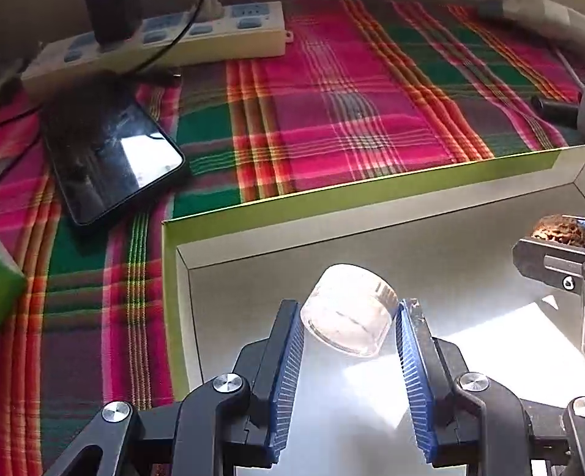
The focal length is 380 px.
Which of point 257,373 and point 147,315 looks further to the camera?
point 147,315

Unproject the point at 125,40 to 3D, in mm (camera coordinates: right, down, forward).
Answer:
(-153, -168, 276)

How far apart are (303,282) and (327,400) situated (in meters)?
0.05

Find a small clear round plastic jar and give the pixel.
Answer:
(349, 319)

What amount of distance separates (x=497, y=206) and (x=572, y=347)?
0.285 ft

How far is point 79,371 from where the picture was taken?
14.2 cm

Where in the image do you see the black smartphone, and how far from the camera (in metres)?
[111, 157], 0.207 metres

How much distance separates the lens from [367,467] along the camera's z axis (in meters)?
0.12

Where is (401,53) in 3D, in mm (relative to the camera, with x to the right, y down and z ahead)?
(93, -162, 294)

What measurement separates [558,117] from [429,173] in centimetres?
18.1

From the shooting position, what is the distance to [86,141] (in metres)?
0.22

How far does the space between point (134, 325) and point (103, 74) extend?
0.23 m

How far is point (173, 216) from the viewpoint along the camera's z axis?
0.620 ft

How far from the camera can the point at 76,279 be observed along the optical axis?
169mm

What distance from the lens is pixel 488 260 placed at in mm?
165

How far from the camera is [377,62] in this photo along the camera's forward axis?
0.28m

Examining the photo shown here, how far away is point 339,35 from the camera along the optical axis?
0.31 meters

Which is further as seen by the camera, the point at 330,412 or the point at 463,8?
the point at 463,8
